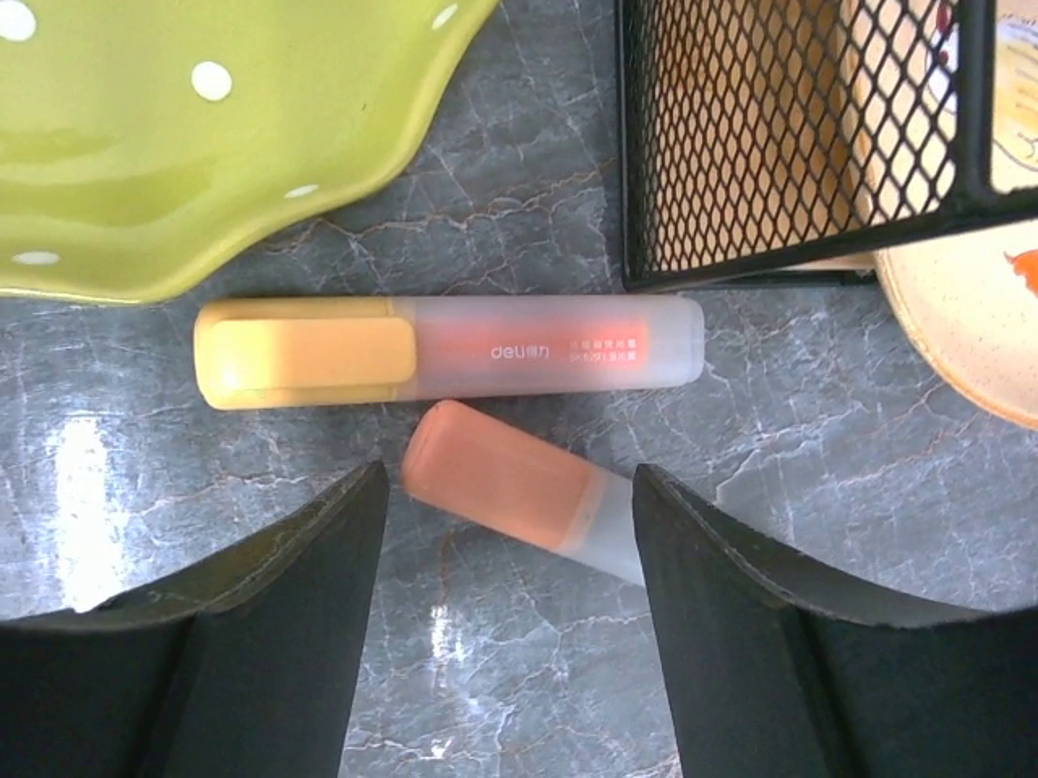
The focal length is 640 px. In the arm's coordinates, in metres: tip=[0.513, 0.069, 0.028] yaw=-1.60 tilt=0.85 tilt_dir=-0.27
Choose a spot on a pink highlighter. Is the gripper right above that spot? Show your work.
Pink highlighter: at (477, 469)
Going straight down, the gripper lands at: (507, 479)
Offset right in the image ~ -0.007 m
Offset up in the image ~ 0.003 m
Image right, in the arm's axes = (cos(yaw), sin(yaw)) = (cos(-1.60), sin(-1.60)) = (-0.029, -1.000)
Image up, in the arm's axes = (-sin(yaw), cos(yaw)) = (1.000, -0.029)
Move = offset right * image right + offset up * image up = -0.007 * (-0.029, -1.000) + 0.003 * (1.000, -0.029) = (0.003, 0.007) m
New position = tip + move = (0.513, 0.069) + (0.003, 0.007) = (0.516, 0.076) m
Distance to move = sqrt(0.003**2 + 0.007**2) = 0.008 m
Lined up (within 0.02 m)? 0.008 < 0.02, so yes
